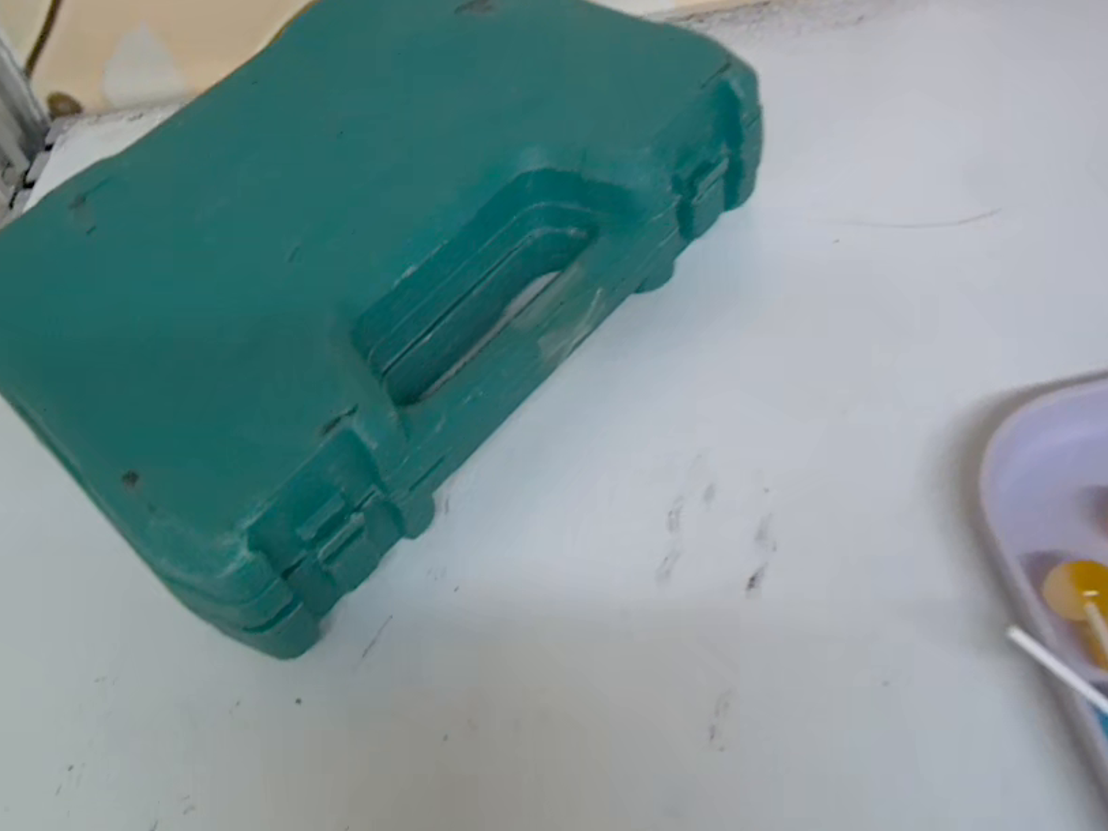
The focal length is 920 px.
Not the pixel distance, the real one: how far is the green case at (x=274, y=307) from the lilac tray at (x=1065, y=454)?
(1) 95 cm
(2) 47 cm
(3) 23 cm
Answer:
(3)
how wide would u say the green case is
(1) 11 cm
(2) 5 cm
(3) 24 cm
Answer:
(3)
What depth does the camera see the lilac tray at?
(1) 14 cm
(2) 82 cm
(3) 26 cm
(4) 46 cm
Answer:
(3)
